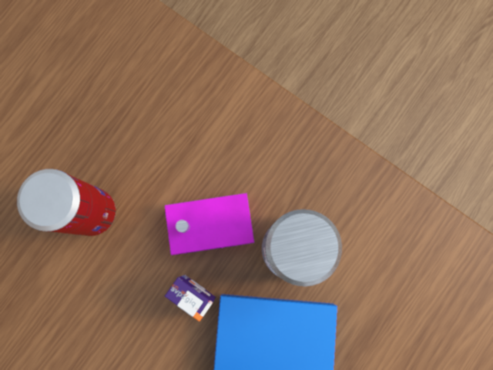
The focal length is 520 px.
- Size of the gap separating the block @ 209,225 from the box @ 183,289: 2 cm
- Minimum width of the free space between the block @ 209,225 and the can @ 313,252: 1 cm
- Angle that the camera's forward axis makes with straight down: 8°
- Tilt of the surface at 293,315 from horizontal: 0°
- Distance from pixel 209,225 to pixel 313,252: 14 cm
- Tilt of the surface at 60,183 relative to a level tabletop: 0°
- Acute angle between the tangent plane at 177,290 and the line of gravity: 90°
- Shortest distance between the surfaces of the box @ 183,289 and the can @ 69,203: 10 cm
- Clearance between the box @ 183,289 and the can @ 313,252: 6 cm
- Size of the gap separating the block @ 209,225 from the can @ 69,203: 6 cm
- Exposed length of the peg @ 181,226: 2 cm
